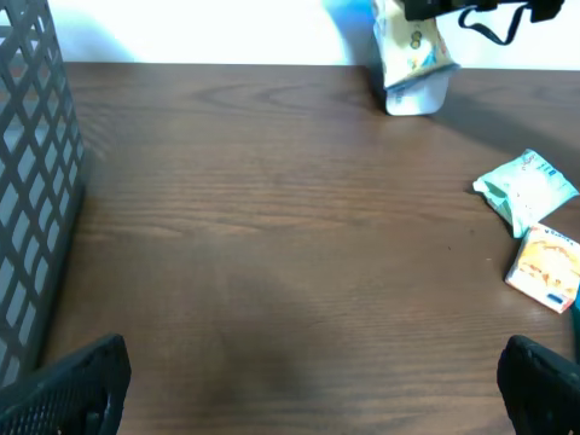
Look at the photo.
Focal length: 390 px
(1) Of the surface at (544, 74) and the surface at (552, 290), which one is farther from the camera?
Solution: the surface at (544, 74)
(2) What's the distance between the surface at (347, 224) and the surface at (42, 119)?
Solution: 26.8 centimetres
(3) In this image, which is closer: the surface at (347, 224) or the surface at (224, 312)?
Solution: the surface at (224, 312)
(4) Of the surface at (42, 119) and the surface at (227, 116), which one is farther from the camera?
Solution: the surface at (227, 116)
